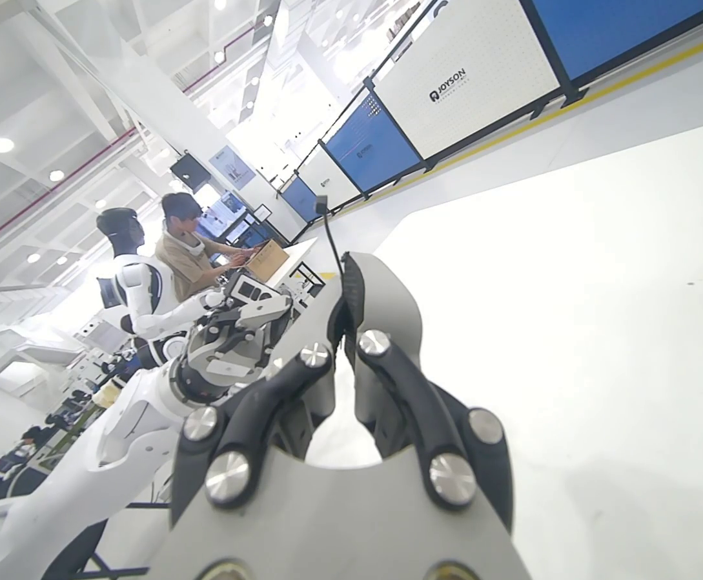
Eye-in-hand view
Prompt: Which has more distance from the camera: pixel (443, 151) or pixel (589, 428)?
Response: Pixel (443, 151).

Prompt: If I'm looking through this camera, how far away is pixel (122, 547)?
Response: 2.2 meters.

Prompt: Tell me the distance from the viewpoint to pixel (82, 30).
Response: 3.1 meters.

Prompt: Of the two, pixel (224, 181) and pixel (290, 119), which is closest to the camera?
Response: Pixel (224, 181).

